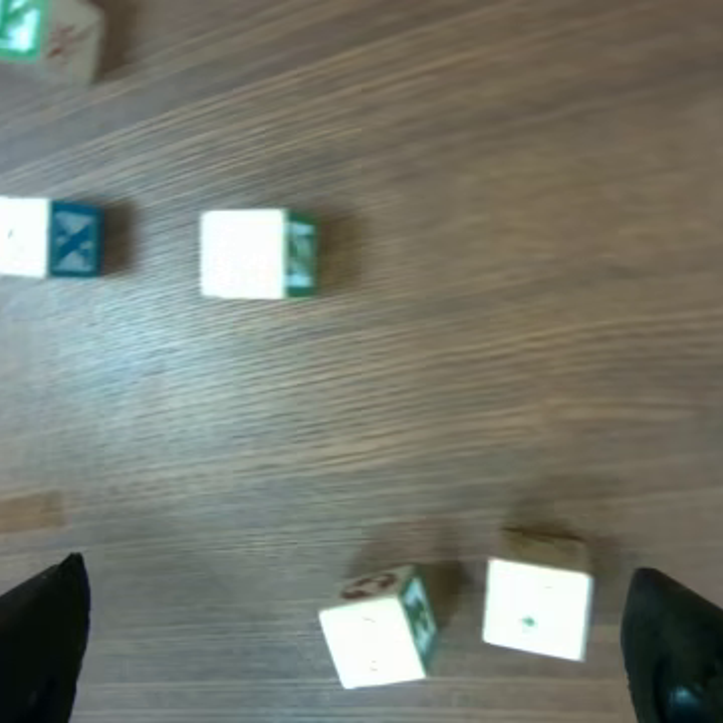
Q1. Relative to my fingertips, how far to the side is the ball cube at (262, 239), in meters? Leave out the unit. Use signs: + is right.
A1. -0.032

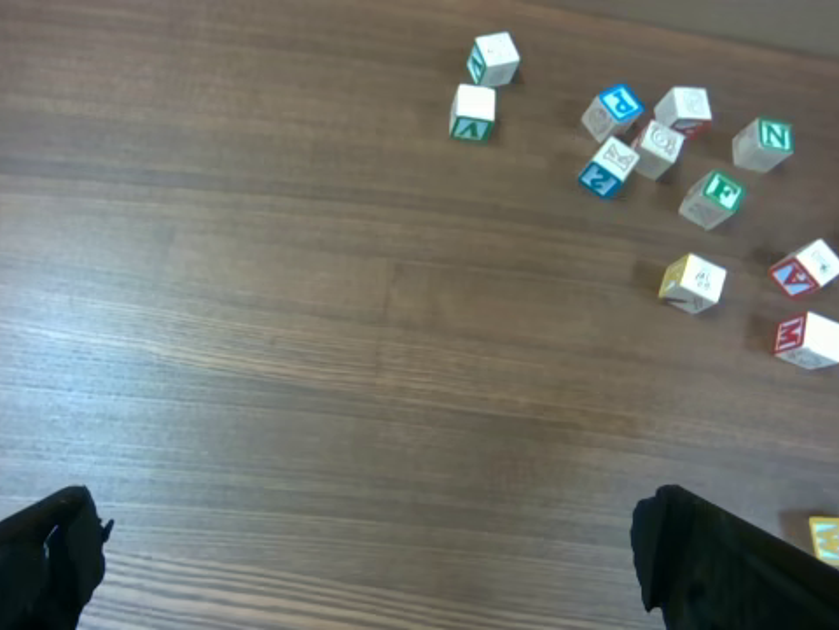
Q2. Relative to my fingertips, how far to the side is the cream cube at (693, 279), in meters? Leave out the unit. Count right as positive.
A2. 0.232

